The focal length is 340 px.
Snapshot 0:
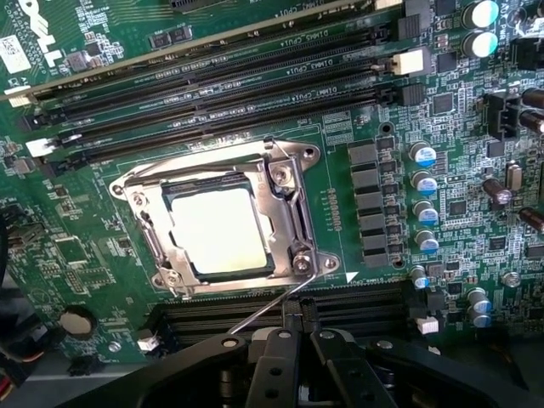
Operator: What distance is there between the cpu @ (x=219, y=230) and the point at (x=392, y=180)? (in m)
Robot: It's about 0.080 metres.
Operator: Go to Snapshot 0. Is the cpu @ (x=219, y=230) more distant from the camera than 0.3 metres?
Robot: no
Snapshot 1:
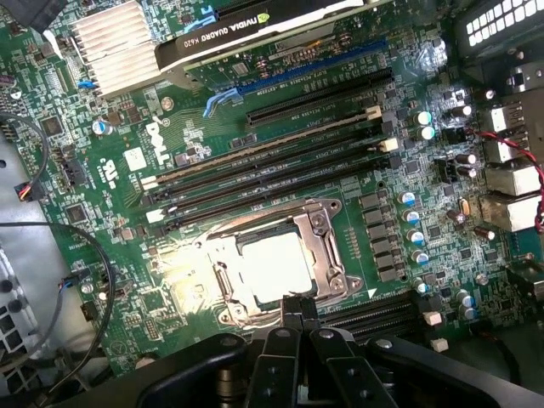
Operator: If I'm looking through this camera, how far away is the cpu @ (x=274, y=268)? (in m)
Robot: I'd say 0.220 metres.
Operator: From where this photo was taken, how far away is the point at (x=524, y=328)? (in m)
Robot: Somewhere near 0.227 metres.
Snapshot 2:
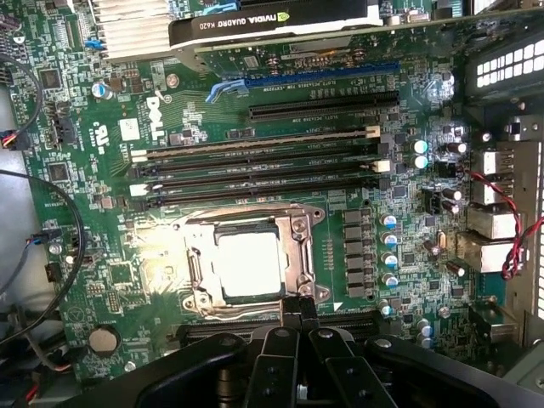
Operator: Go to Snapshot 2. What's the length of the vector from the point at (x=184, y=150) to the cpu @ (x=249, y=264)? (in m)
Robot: ~0.084 metres
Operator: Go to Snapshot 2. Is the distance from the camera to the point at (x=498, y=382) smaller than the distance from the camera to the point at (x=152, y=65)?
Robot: yes
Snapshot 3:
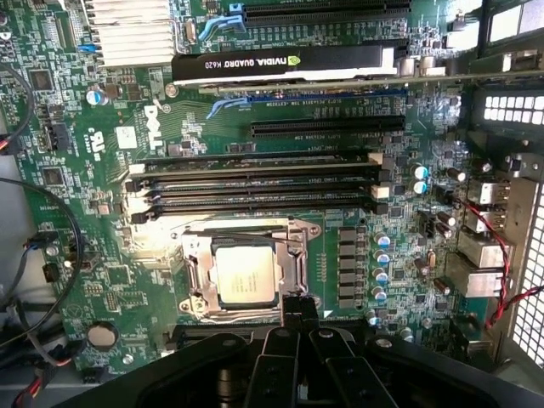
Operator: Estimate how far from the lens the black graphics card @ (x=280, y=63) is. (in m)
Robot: 0.128 metres or so.
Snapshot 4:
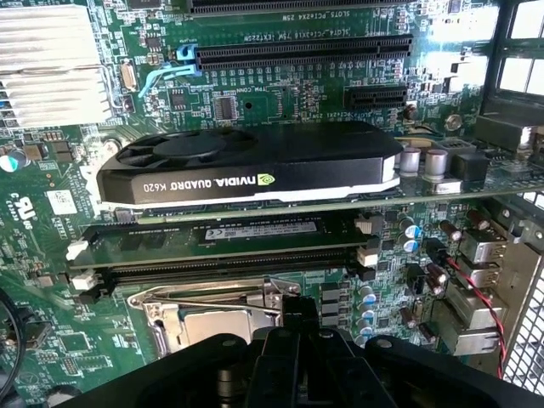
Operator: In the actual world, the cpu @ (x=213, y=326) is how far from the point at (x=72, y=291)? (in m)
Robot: 0.084 metres or so.
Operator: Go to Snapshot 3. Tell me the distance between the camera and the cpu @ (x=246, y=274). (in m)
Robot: 0.227 metres from the camera.
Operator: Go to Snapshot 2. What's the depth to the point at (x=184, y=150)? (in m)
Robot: Roughly 0.208 metres from the viewpoint.
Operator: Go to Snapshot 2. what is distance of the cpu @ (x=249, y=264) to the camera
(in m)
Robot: I'd estimate 0.221 metres.
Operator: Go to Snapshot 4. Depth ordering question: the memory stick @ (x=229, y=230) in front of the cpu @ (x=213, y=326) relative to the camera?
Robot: yes
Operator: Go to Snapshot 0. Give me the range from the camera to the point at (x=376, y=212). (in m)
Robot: Around 0.145 metres.
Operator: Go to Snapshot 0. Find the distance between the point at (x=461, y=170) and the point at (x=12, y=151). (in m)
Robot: Approximately 0.208 metres.
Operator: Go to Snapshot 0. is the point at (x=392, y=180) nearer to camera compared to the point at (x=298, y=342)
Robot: no
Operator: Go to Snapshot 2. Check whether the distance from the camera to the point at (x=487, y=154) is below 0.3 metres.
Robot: yes
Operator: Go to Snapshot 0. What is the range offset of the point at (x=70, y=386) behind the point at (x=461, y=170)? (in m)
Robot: Approximately 0.080 metres.
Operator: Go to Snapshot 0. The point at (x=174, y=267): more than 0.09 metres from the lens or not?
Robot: yes
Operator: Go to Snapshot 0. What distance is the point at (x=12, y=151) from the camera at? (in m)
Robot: I'd estimate 0.162 metres.
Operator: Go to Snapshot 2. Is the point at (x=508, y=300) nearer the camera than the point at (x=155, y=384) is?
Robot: no
